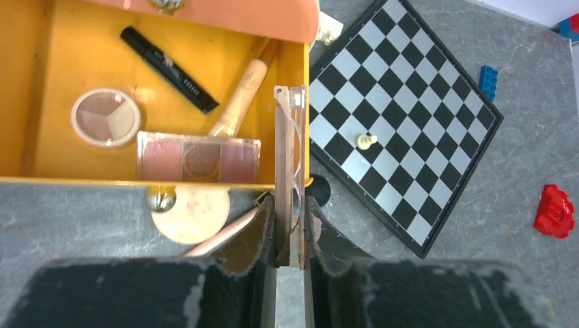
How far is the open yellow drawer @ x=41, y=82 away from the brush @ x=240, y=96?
159 millimetres.

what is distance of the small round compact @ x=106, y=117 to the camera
236 millimetres.

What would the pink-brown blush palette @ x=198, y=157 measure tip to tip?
100 millimetres.

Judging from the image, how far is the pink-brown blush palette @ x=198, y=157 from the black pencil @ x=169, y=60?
88 millimetres.

